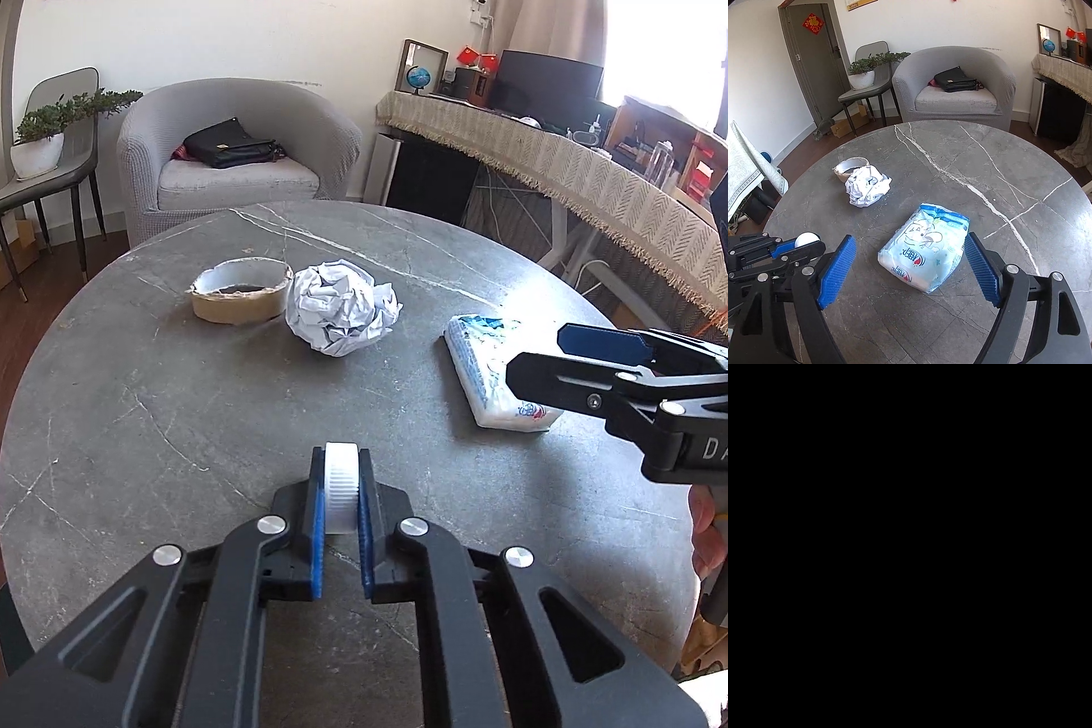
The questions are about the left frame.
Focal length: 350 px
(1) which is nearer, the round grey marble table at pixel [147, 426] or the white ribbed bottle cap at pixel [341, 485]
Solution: the white ribbed bottle cap
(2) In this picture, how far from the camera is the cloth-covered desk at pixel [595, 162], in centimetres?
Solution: 60.0 cm
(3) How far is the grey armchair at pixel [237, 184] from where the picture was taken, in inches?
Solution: 32.0 in
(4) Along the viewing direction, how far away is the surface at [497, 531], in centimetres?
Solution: 12.5 cm
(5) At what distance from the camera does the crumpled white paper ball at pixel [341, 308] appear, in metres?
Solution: 0.153 m
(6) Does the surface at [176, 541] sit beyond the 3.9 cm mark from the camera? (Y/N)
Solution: Y
